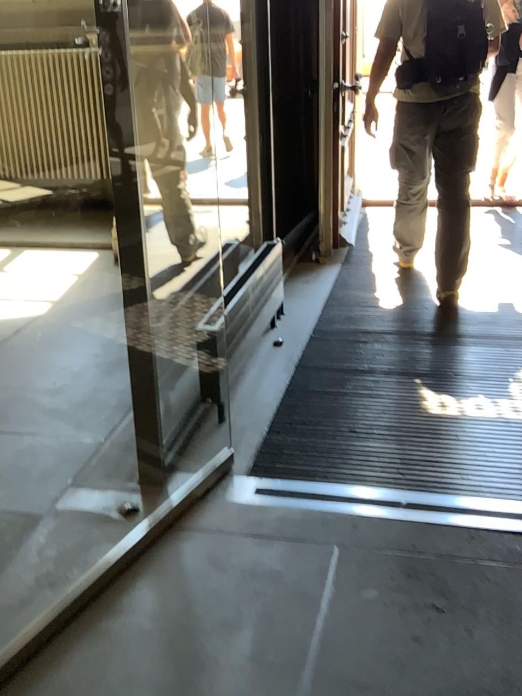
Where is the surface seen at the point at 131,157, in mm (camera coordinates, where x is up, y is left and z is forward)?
(529, 358, 2419)

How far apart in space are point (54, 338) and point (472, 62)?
227 centimetres

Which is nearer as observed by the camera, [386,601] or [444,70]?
[386,601]

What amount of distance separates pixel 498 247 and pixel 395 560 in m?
3.02

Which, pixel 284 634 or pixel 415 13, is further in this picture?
pixel 415 13

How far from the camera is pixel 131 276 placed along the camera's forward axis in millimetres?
2551

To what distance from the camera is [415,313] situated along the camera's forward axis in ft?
13.6

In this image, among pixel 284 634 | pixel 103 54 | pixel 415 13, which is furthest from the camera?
pixel 415 13

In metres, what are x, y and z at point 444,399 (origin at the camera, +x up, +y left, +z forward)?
(-0.19, -0.68, 3.33)

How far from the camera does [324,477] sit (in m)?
2.83

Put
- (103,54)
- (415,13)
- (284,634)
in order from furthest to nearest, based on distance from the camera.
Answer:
(415,13)
(103,54)
(284,634)

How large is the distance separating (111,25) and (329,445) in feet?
5.04

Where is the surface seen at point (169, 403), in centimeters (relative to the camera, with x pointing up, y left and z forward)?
(-21, 34, 328)

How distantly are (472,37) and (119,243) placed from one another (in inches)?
86.8

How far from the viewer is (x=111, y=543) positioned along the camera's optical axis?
253 centimetres

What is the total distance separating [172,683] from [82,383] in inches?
70.7

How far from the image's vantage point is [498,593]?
226cm

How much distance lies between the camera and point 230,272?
3470 millimetres

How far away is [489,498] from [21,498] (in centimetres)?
144

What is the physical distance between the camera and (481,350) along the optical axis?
3729mm

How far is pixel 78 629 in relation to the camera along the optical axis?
7.07 ft

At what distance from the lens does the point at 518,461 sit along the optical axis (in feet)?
9.48

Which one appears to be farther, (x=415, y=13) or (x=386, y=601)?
(x=415, y=13)
